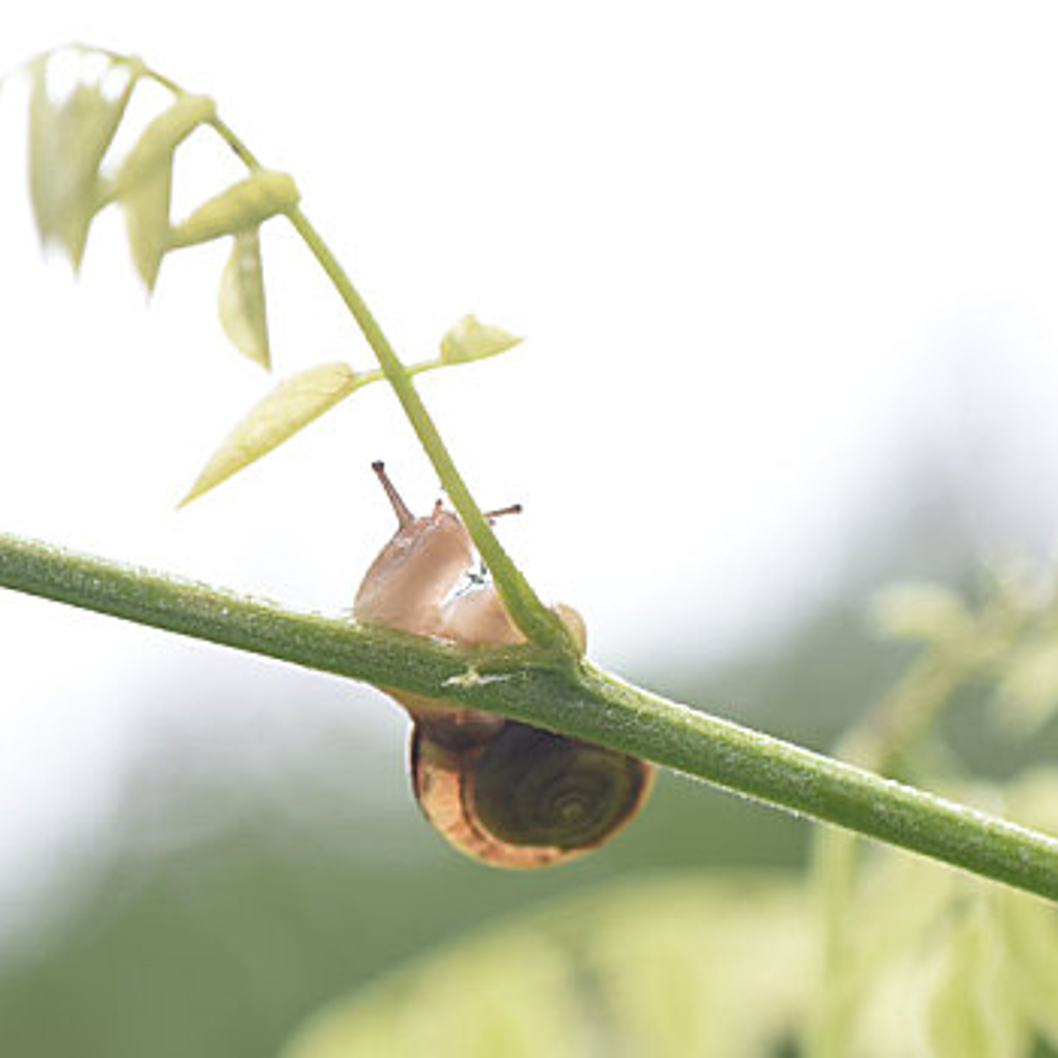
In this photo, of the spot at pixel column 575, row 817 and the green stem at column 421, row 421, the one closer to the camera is the green stem at column 421, row 421.
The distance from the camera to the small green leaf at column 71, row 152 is 0.213 meters.
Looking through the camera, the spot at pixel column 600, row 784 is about 0.255 meters away.
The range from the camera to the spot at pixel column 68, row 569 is 0.209 meters.
